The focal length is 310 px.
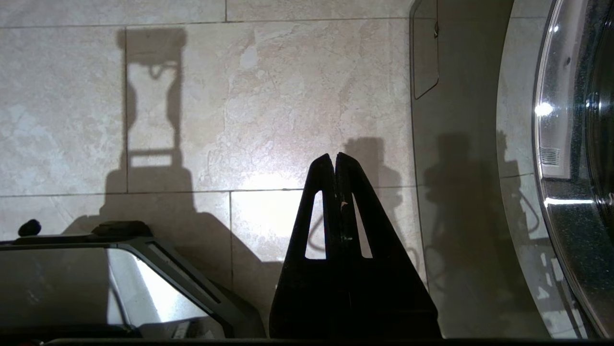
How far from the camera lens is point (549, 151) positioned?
24.7 centimetres

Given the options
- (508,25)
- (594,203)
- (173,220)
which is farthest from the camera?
(173,220)

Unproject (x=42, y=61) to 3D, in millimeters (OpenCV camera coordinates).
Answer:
(-524, -220, 605)

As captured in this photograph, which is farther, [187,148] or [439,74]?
[187,148]

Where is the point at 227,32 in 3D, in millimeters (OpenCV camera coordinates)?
(-160, -277, 607)

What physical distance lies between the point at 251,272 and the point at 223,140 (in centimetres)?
26.3

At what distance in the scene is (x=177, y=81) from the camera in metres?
0.606

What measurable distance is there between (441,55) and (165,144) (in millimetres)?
512

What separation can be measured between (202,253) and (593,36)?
2.026ft

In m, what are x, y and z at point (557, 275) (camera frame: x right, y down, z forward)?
(0.192, 0.079, 0.238)

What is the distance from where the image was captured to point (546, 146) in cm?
24.8

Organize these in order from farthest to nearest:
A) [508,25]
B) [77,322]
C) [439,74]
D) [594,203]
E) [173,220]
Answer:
[173,220]
[439,74]
[77,322]
[508,25]
[594,203]

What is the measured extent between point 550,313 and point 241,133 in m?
0.521

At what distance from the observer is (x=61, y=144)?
60.4cm

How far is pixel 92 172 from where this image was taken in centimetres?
60.3

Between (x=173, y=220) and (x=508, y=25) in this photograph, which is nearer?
(x=508, y=25)

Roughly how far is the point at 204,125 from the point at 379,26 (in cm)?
39.5

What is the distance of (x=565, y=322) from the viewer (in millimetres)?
236

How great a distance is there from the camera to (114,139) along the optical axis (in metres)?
0.604

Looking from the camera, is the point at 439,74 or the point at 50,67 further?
the point at 50,67

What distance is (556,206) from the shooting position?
241 millimetres

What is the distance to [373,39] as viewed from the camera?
23.86 inches
